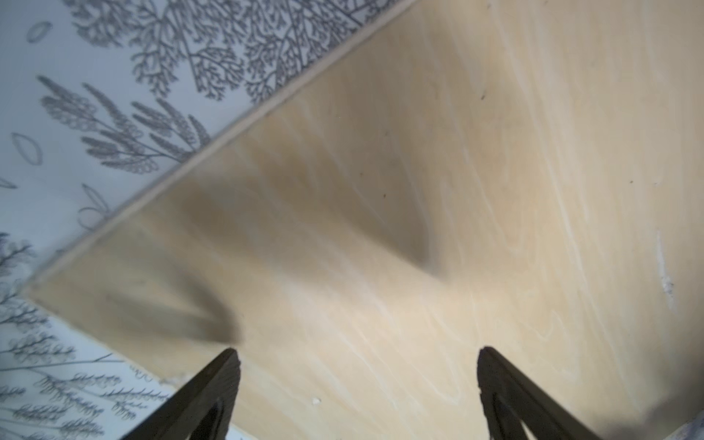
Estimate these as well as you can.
**Question:** For alignment with the board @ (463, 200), how much vertical motion in the tool frame does the gripper need, in centimetres? Tell me briefly.
**Answer:** Target offset 4.5 centimetres up.

**Question:** How far left/right must the TCP travel to sit in line with the board, in centimetres? Tell me briefly.
**Answer:** Looks like 4.8 centimetres right.

